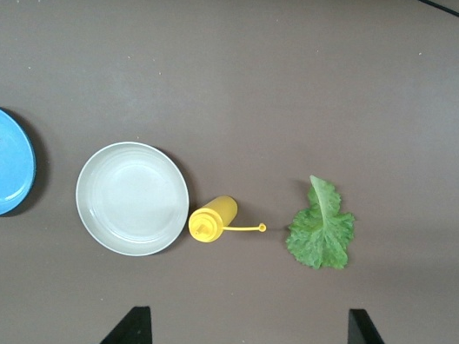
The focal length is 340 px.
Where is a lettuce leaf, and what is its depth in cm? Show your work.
Location: (322, 231)
Edges: (309, 265), (338, 194)
Apparent span = √((338 − 309)² + (265 − 194)²) = 77 px
Real span ≈ 13.7 cm
Distance = focal length × real span ÷ apparent span = 340 × 13.7 ÷ 77 = 60.5 cm
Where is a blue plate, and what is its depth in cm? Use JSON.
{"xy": [15, 158], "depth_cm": 58.3}
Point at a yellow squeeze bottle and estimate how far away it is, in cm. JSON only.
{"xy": [208, 222], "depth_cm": 44.5}
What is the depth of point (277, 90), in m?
0.564
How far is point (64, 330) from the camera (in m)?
0.640
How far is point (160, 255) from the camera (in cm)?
61.2
